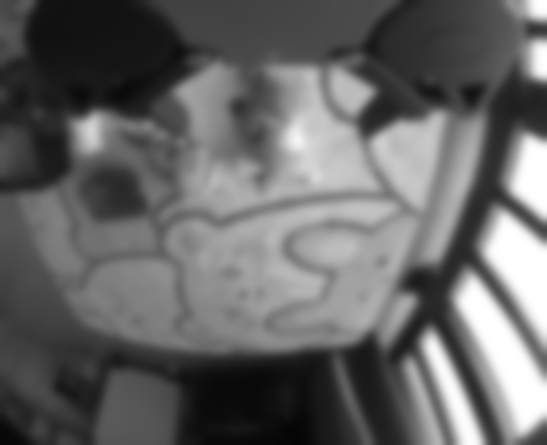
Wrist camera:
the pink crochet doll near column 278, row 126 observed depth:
23.5 cm
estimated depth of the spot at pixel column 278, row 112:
22.5 cm
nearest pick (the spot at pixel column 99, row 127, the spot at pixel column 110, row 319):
the spot at pixel column 99, row 127
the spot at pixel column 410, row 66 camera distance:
6.0 cm
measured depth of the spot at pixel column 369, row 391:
34.6 cm
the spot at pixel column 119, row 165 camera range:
27.9 cm
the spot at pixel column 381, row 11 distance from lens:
4.4 cm
